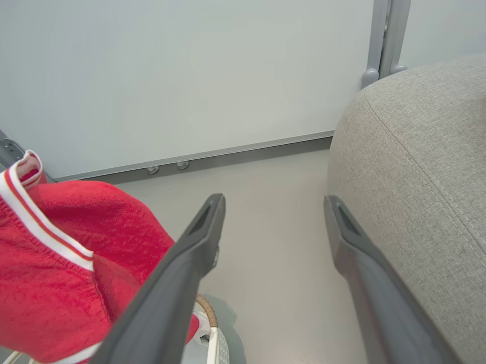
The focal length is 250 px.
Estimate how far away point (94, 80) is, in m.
0.560
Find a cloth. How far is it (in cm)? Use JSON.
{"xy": [41, 286], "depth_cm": 18.6}
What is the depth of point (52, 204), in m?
0.206
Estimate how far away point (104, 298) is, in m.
0.207
